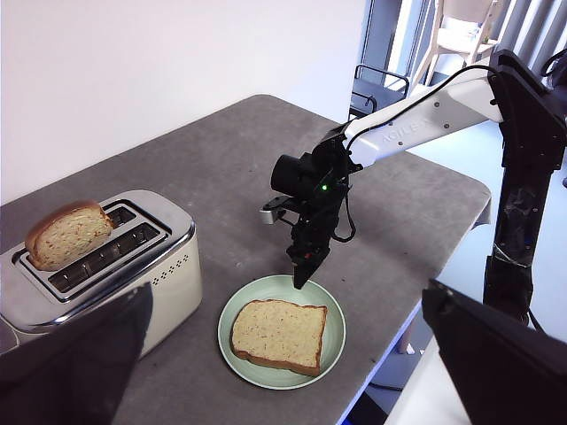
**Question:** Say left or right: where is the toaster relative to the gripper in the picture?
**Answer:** left

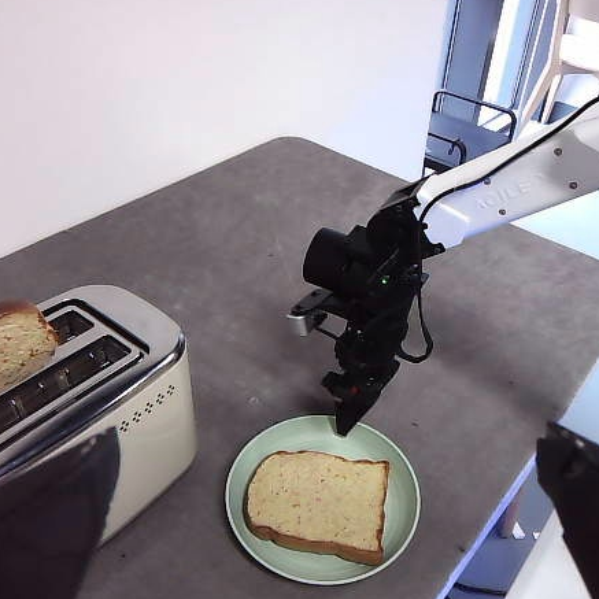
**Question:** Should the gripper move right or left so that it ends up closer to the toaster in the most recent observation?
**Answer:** left

